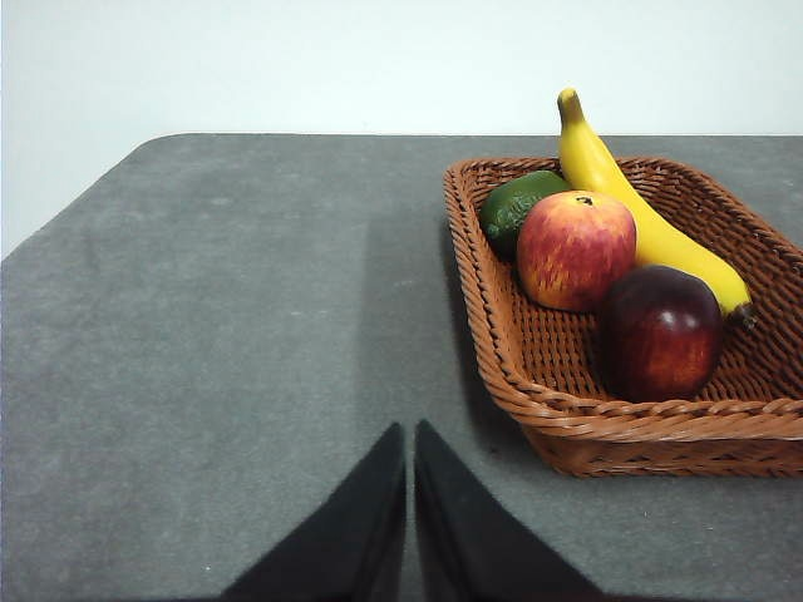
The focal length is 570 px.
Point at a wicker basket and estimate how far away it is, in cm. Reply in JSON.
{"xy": [740, 427], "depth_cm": 21.0}
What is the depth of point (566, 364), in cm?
31.6
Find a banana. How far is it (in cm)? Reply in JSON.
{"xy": [590, 168], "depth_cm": 39.9}
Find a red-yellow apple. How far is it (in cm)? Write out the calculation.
Location: (575, 250)
Edge pixels: (576, 191), (576, 310)
Span in pixels = 310 − 191 = 119 px
Physical span ≈ 7.2 cm
Distance = focal length × physical span / span in pixels = 570 × 7.2 / 119 = 34.5 cm
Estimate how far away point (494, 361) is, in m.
0.234
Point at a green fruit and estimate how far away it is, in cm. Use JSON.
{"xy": [503, 212], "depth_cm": 39.0}
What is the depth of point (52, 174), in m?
0.705
